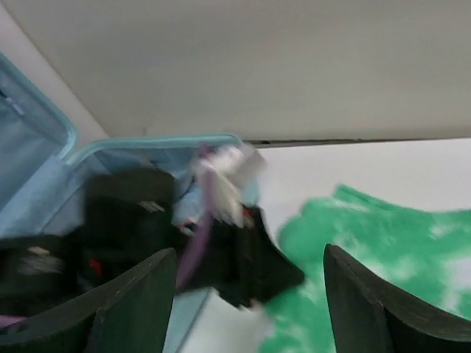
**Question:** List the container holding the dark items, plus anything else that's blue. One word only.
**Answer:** bins

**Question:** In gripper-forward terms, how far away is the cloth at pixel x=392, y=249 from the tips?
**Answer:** around 16.3 cm

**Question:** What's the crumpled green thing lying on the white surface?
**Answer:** A green cloth

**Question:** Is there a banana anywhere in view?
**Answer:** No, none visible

